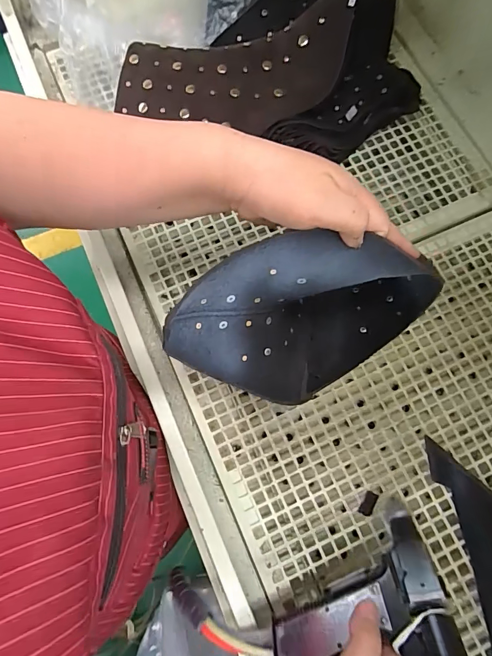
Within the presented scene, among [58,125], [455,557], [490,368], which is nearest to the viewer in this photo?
[58,125]

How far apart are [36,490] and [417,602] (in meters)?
0.264

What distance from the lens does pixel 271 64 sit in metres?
0.410

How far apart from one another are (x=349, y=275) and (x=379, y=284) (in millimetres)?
142

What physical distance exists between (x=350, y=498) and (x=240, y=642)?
15.2 centimetres

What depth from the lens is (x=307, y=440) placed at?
0.386 metres

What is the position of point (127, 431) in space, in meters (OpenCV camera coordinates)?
(-0.072, 0.063, 0.232)

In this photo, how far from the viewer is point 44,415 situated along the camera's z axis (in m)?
0.184

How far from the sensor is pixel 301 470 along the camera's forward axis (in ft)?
1.242

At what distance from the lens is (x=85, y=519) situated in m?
0.180

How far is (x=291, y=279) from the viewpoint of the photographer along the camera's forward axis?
286 mm

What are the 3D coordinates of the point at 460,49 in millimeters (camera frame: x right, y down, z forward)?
(280, -364, 496)

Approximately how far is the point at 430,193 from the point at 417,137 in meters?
0.081

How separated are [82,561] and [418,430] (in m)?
0.331

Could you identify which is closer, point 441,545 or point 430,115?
point 441,545

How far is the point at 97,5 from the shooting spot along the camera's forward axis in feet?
1.567

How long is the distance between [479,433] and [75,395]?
38.7cm

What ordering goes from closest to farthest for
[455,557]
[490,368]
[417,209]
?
1. [455,557]
2. [490,368]
3. [417,209]

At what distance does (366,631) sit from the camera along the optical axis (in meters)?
0.258

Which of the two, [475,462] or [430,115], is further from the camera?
[430,115]

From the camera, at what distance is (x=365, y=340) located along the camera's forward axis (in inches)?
15.44

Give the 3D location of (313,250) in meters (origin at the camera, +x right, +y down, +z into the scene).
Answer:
(0.047, -0.054, 0.266)

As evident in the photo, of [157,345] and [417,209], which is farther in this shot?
[417,209]
